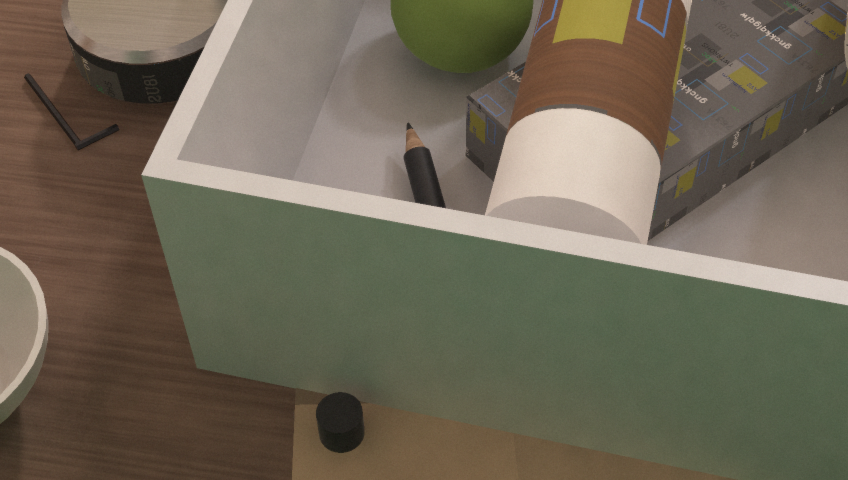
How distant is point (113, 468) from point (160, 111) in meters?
0.187

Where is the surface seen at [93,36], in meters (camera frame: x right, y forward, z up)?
(-0.151, 0.594, 0.093)

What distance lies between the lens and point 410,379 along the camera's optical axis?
492mm

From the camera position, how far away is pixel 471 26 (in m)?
0.576

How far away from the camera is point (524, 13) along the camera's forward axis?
23.16 inches

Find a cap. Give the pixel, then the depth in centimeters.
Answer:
(340,422), 49.1 centimeters

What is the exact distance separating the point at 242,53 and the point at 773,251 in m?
0.239

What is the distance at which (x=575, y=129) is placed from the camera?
18.36 inches

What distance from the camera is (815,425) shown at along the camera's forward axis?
0.450 m

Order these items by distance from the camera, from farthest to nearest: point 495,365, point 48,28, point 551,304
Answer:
point 48,28, point 495,365, point 551,304

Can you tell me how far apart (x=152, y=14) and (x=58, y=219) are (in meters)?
0.105

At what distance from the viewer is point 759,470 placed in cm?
48.2

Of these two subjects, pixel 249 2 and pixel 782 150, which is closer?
pixel 249 2

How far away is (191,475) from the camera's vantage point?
49.7 cm

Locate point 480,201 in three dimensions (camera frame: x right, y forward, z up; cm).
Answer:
(2.5, 57.3, 1.7)

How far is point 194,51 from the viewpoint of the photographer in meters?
0.593

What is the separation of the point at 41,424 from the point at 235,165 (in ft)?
0.421

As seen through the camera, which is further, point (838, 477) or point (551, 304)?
point (838, 477)
